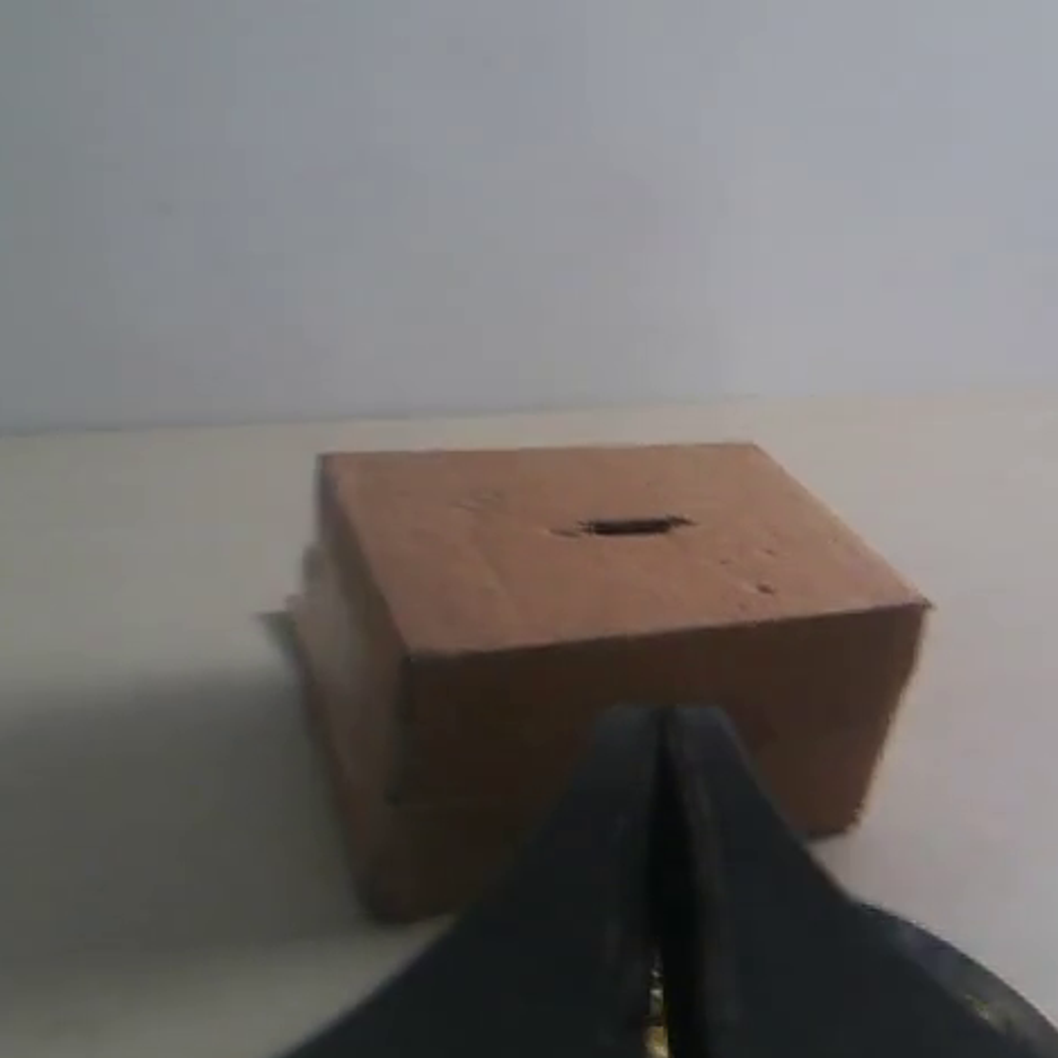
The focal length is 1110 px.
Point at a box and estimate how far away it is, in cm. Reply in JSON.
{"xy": [495, 596], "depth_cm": 35.1}
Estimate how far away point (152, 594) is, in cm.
49.9
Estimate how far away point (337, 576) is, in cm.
38.7
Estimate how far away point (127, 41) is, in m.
0.544
